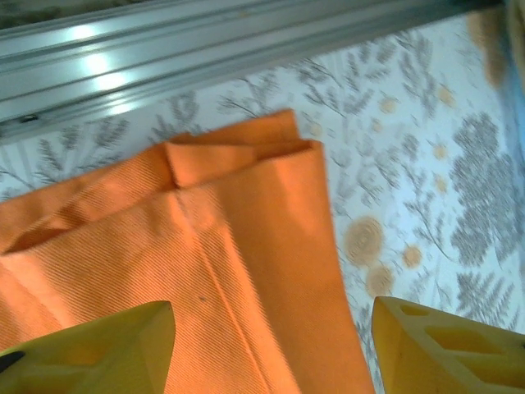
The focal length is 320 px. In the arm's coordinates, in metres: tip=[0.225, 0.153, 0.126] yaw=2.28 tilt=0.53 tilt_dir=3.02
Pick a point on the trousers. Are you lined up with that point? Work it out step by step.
Trousers: at (246, 246)
Spot straight below the gripper: (205, 246)
Offset right in the image ~ 0.024 m
Offset up in the image ~ -0.003 m
Image right, in the arm's axes = (cos(yaw), sin(yaw)) = (cos(2.28), sin(2.28)) = (-0.651, 0.759)
Image up, in the arm's axes = (-sin(yaw), cos(yaw)) = (-0.759, -0.651)
Move = offset right * image right + offset up * image up = 0.024 * (-0.651, 0.759) + (-0.003) * (-0.759, -0.651) = (-0.013, 0.020) m
Goal = tip + move = (0.225, 0.153) + (-0.013, 0.020) = (0.212, 0.173) m
Distance to move = sqrt((-0.013)**2 + 0.020**2) = 0.024 m
Lined up (within 0.02 m)? 0.024 >= 0.02, so no
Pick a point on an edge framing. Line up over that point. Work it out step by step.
Edge framing: at (90, 61)
Spot straight below the gripper: (205, 246)
Offset right in the image ~ -0.053 m
Offset up in the image ~ 0.105 m
Image right, in the arm's axes = (cos(yaw), sin(yaw)) = (cos(2.28), sin(2.28)) = (-0.651, 0.759)
Image up, in the arm's axes = (-sin(yaw), cos(yaw)) = (-0.759, -0.651)
Move = offset right * image right + offset up * image up = -0.053 * (-0.651, 0.759) + 0.105 * (-0.759, -0.651) = (-0.045, -0.109) m
Goal = tip + move = (0.225, 0.153) + (-0.045, -0.109) = (0.180, 0.044) m
Distance to move = sqrt((-0.045)**2 + (-0.109)**2) = 0.118 m
Lined up before the move (within 0.02 m)? 0.118 >= 0.02, so no
